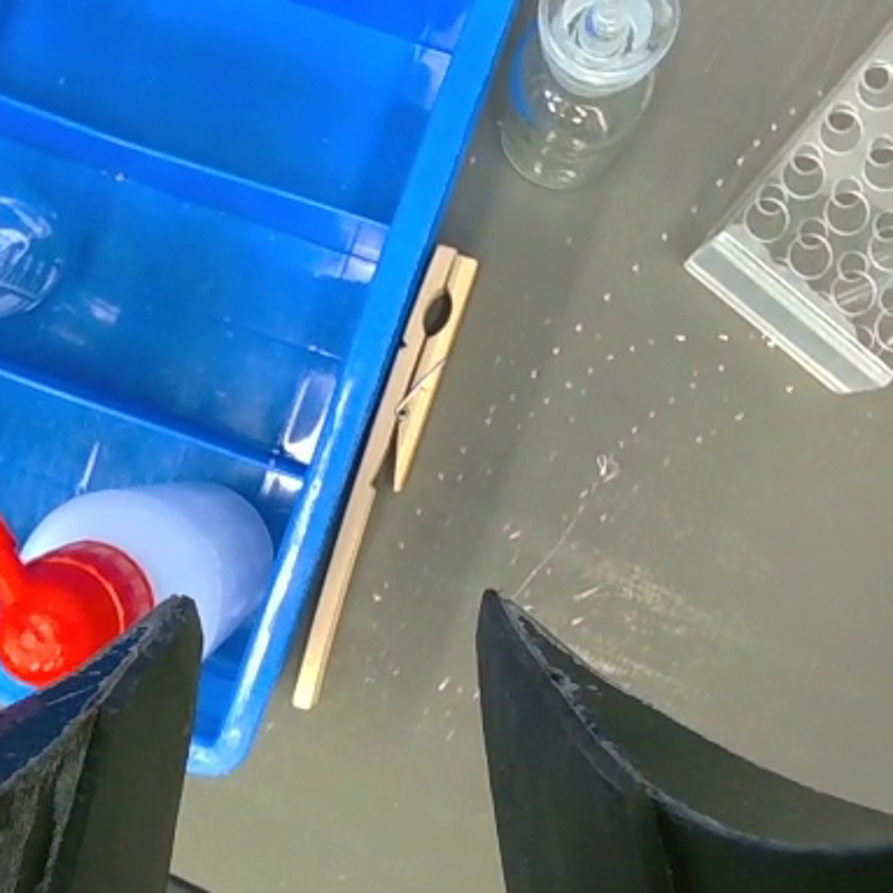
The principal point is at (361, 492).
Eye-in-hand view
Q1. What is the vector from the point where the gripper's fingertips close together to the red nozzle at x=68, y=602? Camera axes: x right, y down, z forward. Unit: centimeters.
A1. (-6.2, 0.4, 5.5)

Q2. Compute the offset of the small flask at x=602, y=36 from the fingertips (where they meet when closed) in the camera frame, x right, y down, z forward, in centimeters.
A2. (7.1, -14.7, 10.2)

